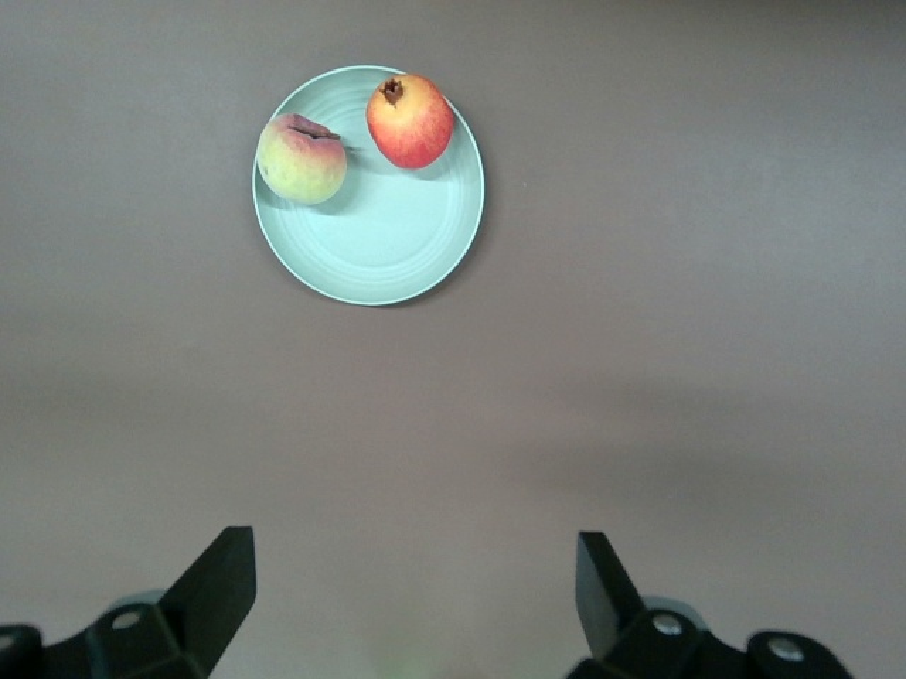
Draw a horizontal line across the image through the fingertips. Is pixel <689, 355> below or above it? above
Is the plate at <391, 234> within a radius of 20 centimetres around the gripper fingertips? no
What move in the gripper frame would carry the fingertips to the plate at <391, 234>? left 5.2 centimetres / up 12.3 centimetres / forward 41.0 centimetres
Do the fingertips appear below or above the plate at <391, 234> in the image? below
